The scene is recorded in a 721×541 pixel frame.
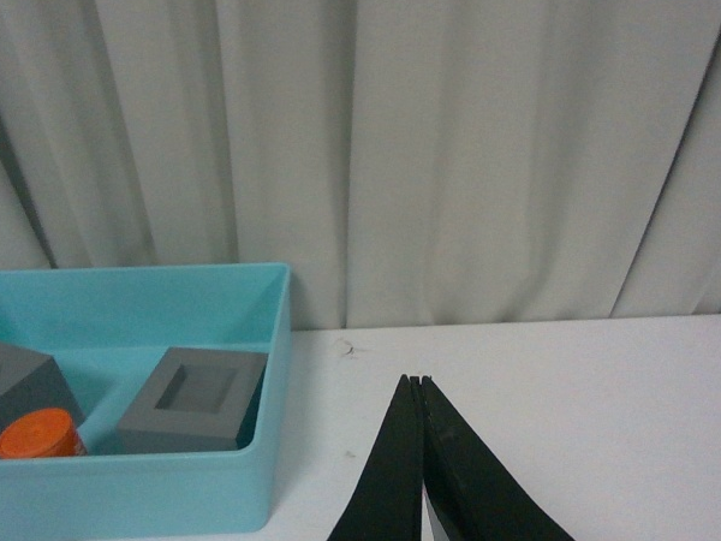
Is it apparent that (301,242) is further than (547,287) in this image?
No

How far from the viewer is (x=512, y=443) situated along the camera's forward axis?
429mm

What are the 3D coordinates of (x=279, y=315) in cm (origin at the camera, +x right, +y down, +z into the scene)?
(-7.1, 4.0, 41.9)

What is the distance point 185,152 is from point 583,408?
0.447 meters

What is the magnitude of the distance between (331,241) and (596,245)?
28.5 centimetres

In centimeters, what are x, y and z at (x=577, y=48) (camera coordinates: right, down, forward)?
(18.8, -19.2, 41.6)

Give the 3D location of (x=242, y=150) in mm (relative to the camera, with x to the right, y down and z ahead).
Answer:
(-106, -107, 428)

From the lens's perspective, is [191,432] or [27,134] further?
[27,134]

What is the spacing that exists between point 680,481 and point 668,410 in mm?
82

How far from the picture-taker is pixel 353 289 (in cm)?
53.3

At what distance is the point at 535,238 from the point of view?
51.8 centimetres

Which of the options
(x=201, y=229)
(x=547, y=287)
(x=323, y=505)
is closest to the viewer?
(x=323, y=505)

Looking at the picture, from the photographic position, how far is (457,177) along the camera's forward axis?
1.534ft

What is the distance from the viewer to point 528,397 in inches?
18.73

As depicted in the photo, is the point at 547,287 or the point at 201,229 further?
the point at 547,287

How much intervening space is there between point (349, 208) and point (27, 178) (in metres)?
0.315

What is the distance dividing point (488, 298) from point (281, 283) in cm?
24.1

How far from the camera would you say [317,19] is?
387mm

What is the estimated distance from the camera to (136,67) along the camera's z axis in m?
0.388

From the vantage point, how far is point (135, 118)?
412 millimetres

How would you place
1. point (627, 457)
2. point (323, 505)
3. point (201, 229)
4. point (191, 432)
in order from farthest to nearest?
point (201, 229) → point (627, 457) → point (323, 505) → point (191, 432)

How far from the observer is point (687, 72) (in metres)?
0.407

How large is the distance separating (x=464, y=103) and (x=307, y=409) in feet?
1.047
